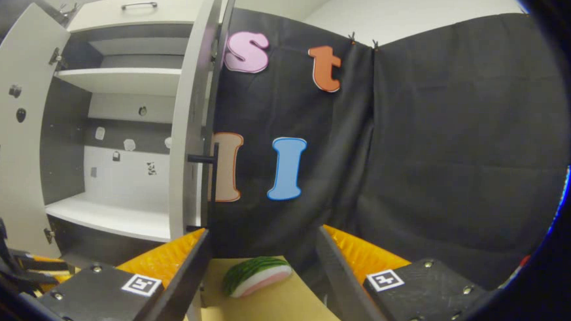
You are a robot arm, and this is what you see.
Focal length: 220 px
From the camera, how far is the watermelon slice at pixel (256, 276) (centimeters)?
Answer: The depth is 79.4 cm.
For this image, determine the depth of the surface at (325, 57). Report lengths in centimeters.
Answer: The surface at (325, 57) sits about 84.2 cm away.
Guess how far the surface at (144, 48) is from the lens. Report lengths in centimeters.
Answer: 45.7 cm, roughly.
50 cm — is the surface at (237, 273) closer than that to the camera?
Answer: No.
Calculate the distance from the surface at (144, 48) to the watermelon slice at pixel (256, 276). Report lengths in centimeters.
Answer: Best guess: 109.6 cm.
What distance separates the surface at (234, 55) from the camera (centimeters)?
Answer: Its depth is about 71.1 cm.
